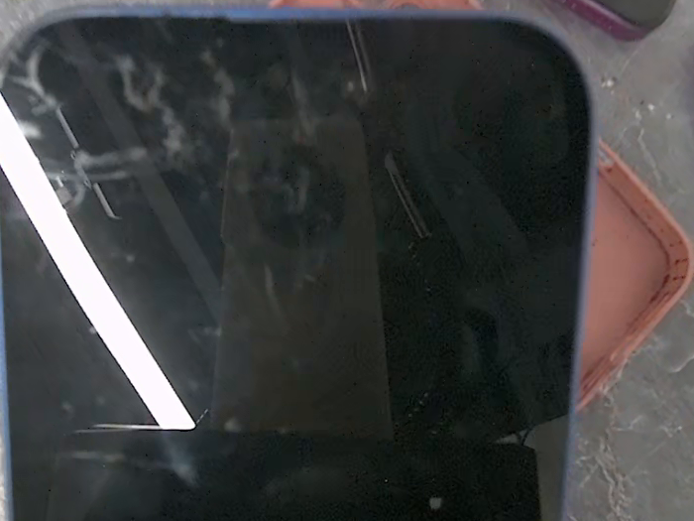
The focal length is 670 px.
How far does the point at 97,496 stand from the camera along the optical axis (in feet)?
0.271

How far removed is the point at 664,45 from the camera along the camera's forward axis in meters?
0.247

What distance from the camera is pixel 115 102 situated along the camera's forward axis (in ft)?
0.262

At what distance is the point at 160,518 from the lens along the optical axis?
8.3cm

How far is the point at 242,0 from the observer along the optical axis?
220 millimetres

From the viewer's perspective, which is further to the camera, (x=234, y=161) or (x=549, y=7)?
(x=549, y=7)

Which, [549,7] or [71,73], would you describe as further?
[549,7]

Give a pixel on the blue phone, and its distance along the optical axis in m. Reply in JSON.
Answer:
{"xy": [287, 356], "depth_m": 0.083}

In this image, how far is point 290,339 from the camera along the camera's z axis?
8.3cm

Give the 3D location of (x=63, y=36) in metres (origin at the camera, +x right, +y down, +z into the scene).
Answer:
(-0.034, -0.025, 0.078)

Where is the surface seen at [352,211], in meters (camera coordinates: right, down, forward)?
(0.000, -0.005, 0.083)

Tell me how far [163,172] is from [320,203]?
0.064ft

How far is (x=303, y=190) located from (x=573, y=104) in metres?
0.033

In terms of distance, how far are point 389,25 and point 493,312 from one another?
34mm

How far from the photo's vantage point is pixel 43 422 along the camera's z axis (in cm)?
8.1

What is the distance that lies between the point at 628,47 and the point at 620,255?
2.65 inches

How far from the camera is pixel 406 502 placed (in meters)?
0.086
